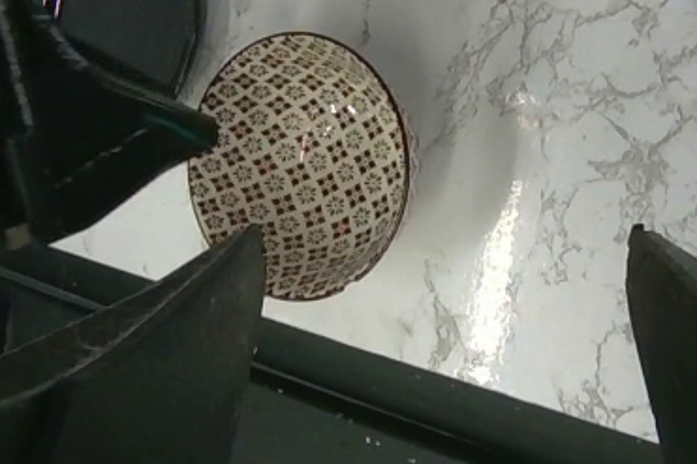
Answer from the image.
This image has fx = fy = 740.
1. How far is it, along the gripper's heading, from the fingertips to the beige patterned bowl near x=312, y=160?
about 11.1 centimetres
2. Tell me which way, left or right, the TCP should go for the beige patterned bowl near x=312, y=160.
left
